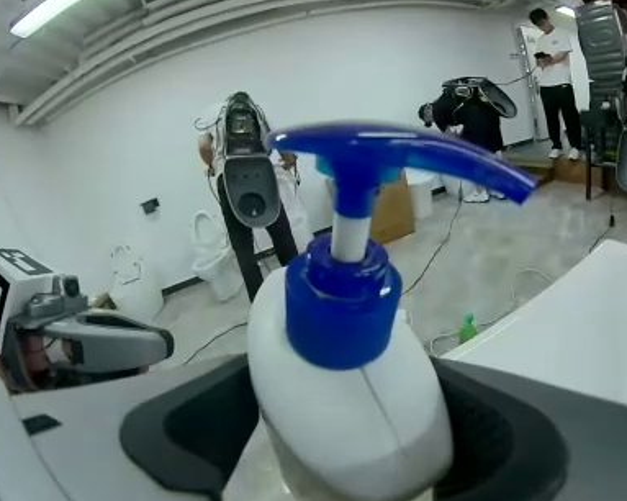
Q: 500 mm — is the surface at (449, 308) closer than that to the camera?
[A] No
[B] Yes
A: [A] No
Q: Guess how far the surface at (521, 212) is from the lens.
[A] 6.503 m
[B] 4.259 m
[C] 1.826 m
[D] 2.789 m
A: [C] 1.826 m
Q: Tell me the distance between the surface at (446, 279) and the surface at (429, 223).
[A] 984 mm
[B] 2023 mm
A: [A] 984 mm
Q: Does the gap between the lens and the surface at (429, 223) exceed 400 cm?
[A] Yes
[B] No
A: [B] No
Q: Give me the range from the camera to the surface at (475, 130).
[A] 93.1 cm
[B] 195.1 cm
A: [B] 195.1 cm
